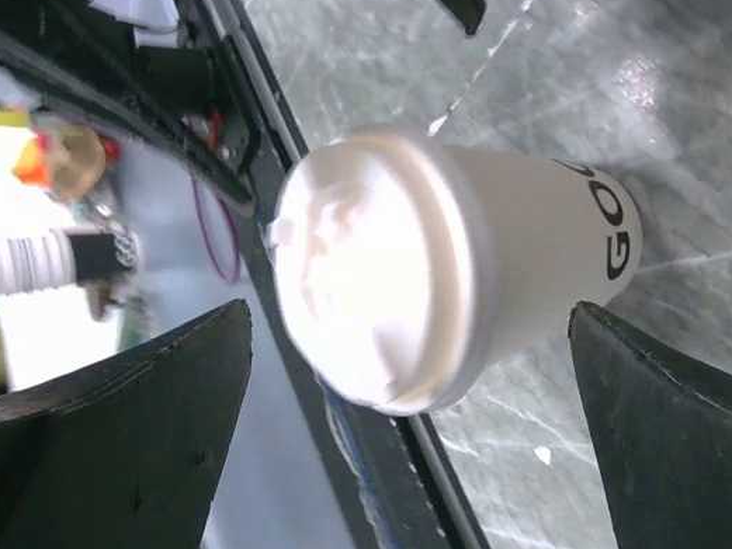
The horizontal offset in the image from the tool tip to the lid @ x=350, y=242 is 1.8 cm to the left.
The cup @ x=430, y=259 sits 2.0 cm from the gripper's fingertips.
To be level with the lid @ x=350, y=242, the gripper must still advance 2.3 cm.
